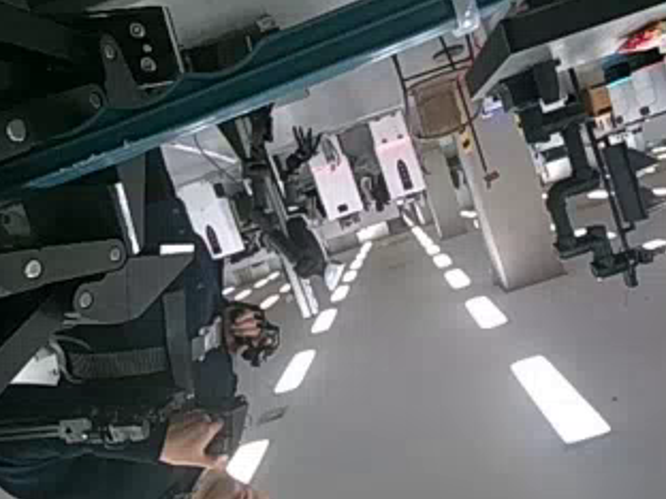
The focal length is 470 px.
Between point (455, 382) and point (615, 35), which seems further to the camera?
point (455, 382)

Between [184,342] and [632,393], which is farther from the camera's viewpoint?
[632,393]

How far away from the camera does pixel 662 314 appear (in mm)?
3487

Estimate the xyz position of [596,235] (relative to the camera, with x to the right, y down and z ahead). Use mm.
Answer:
(949, -50, 1572)

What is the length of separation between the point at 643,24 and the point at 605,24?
0.280m

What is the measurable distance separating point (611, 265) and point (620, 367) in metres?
1.966

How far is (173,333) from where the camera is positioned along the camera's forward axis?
1022 millimetres

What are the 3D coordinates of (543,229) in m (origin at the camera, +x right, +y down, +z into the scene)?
(2.488, -0.241, 5.243)

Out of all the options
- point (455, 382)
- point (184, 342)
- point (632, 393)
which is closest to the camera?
point (184, 342)

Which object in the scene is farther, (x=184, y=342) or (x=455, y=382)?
(x=455, y=382)

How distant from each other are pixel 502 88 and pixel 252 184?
126.1 centimetres

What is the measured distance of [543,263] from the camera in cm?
533.4

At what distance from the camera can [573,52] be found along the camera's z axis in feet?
4.645

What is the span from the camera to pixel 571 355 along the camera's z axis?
11.388 ft

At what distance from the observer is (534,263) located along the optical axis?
5.344m

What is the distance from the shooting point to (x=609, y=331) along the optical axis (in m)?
3.558

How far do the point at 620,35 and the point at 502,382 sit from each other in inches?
109.38

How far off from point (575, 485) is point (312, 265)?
178.2cm

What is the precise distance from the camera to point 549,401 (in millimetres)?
3013

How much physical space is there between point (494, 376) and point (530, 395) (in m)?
0.483

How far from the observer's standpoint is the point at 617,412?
262.2 cm

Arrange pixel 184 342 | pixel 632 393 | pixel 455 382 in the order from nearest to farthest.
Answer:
1. pixel 184 342
2. pixel 632 393
3. pixel 455 382

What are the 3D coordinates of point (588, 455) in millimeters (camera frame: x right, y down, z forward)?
(1419, 1153, 2408)
